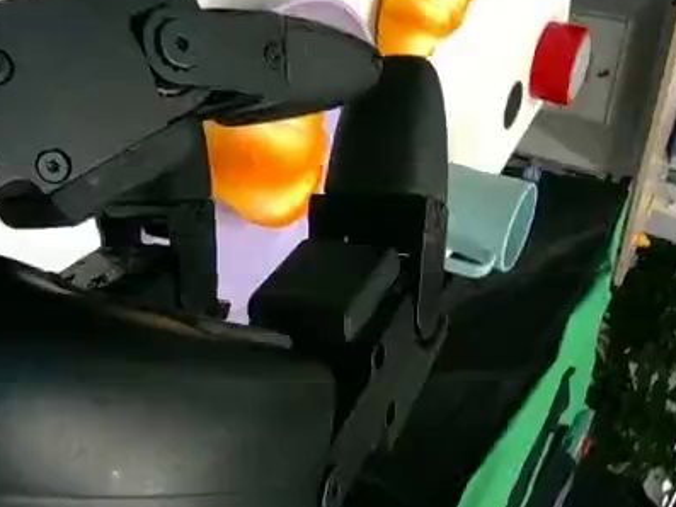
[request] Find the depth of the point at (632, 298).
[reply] 4167 mm
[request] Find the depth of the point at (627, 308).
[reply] 4184 mm
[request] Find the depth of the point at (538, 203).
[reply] 1180 mm
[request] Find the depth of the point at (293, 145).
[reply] 318 mm
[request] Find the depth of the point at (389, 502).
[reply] 872 mm
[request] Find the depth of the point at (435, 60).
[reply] 532 mm
